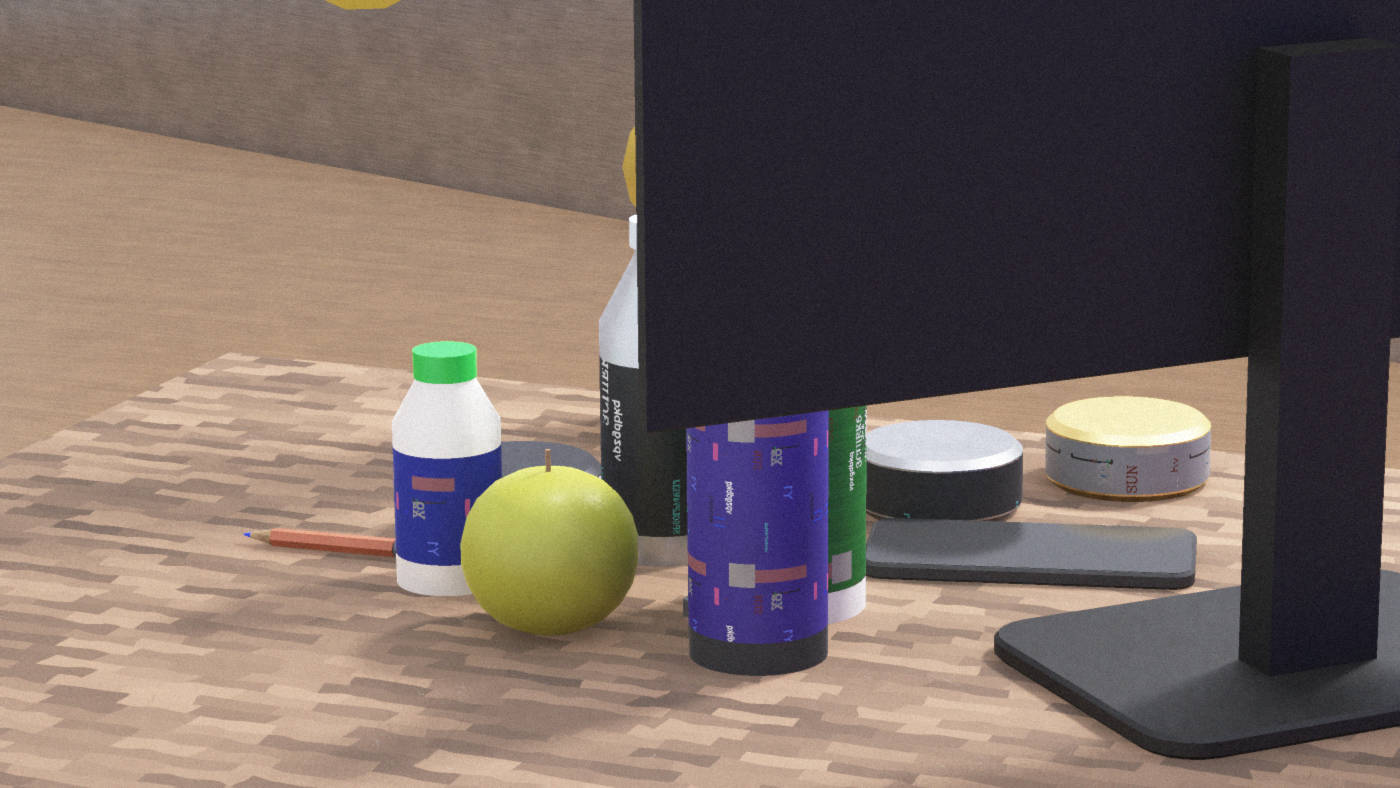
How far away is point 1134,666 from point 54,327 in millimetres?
3471

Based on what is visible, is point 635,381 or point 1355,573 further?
point 635,381

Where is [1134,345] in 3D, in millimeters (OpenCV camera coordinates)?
(183, -20, 1522)

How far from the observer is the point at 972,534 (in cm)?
176.7

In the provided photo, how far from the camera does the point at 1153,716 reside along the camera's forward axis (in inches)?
59.55

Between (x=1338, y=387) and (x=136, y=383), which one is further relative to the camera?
(x=136, y=383)

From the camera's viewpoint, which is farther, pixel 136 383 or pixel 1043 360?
pixel 136 383

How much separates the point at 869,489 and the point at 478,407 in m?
0.227

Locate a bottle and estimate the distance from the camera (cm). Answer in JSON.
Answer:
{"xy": [441, 465], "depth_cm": 169.1}

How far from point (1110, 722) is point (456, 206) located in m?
4.140

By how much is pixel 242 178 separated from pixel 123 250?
0.532 meters

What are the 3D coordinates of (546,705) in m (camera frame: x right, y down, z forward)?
(-0.066, 0.134, 1.561)

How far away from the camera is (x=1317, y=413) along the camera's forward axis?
153.6 cm

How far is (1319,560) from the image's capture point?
155.5 cm

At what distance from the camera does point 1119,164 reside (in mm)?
1498

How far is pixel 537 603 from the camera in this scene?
161.7 cm

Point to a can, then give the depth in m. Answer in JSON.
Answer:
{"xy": [1128, 449], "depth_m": 1.835}

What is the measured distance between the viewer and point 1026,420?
4.379 m

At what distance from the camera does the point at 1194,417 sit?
6.136ft
